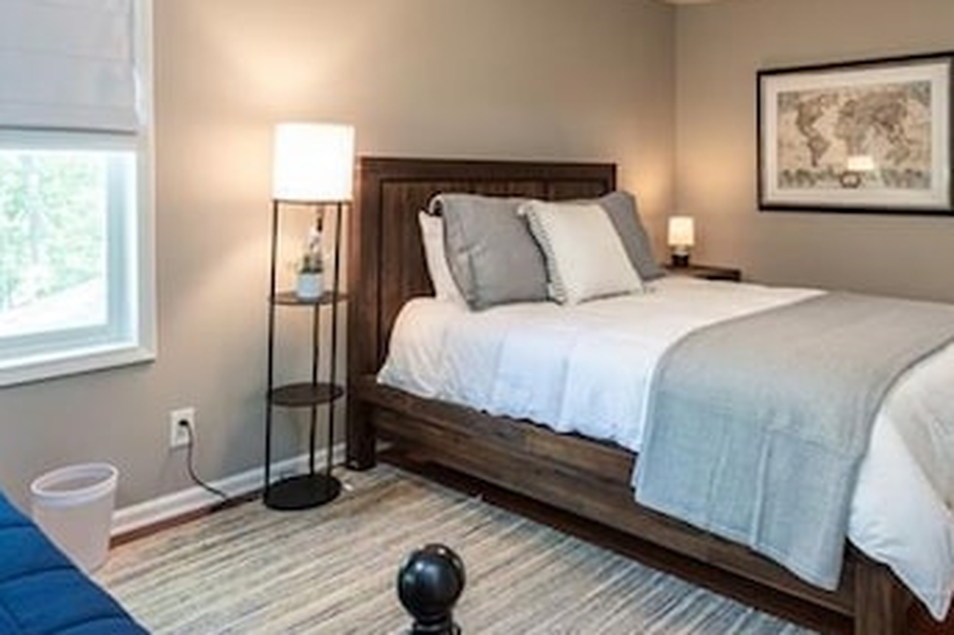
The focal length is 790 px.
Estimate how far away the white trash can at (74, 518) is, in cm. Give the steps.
Endpoints: (92, 463), (93, 574)
True size ≈ 34.7 cm
Size in pixels = √((93 - 92)² + (574 - 463)²) = 111 px
Depth = focal length · true size / size in pixels = 790 · 34.7 / 111 = 247.0 cm
